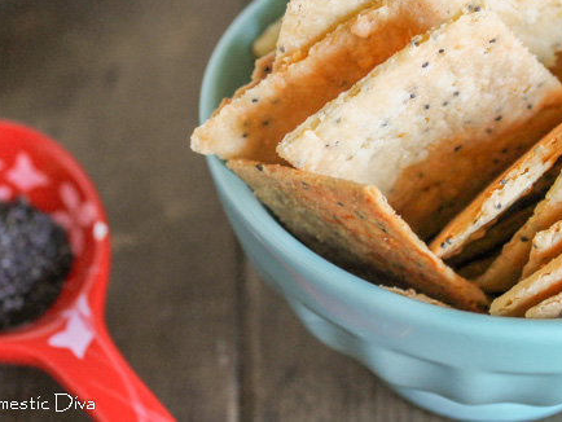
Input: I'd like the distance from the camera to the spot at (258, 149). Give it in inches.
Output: It's 7.9 inches away.
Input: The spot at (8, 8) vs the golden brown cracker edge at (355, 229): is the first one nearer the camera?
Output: No
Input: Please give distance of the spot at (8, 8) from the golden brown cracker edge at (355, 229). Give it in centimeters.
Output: 15.8 centimeters or so.
